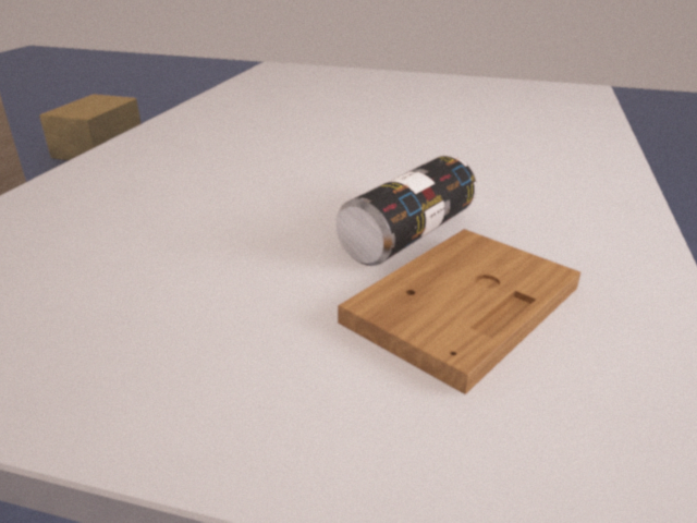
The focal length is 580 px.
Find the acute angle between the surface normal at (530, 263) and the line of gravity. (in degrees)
0
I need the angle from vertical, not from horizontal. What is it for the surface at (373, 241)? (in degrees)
0
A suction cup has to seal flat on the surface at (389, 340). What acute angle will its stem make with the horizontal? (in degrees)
1
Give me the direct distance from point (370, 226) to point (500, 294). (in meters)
0.10
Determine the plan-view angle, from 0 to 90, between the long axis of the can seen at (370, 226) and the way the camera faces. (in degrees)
40
